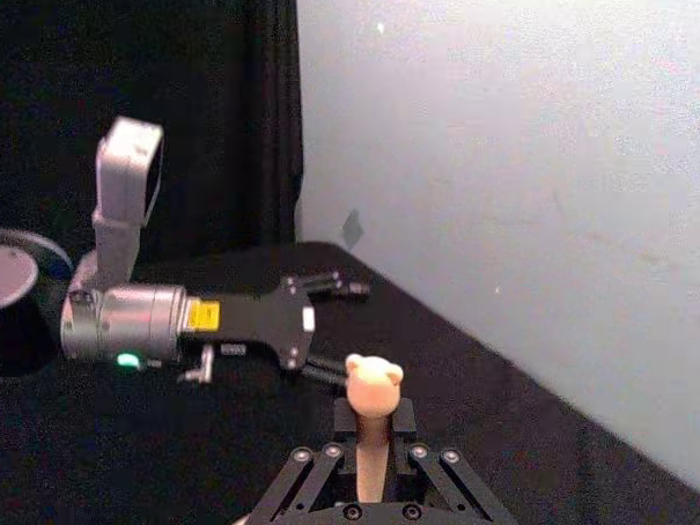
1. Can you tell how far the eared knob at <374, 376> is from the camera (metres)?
0.14 metres.
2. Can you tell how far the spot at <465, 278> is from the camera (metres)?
0.59 metres.
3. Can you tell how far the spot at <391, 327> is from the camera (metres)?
0.60 metres.
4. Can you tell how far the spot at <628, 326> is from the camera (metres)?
0.42 metres.
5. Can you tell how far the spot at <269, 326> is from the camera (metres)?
0.34 metres.
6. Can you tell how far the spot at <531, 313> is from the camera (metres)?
0.51 metres.
